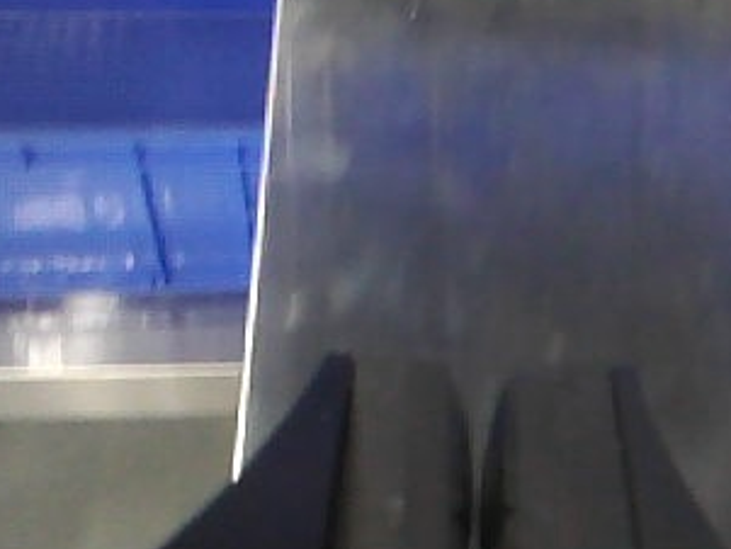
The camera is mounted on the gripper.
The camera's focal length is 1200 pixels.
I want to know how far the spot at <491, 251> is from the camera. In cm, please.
40.0 cm
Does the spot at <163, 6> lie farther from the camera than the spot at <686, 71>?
yes
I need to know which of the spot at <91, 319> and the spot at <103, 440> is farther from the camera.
the spot at <103, 440>
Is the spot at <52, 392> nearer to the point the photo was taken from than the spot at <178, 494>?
yes
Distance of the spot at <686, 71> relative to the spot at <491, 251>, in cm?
12.0 cm
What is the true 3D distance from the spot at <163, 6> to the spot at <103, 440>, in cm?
48.8 cm
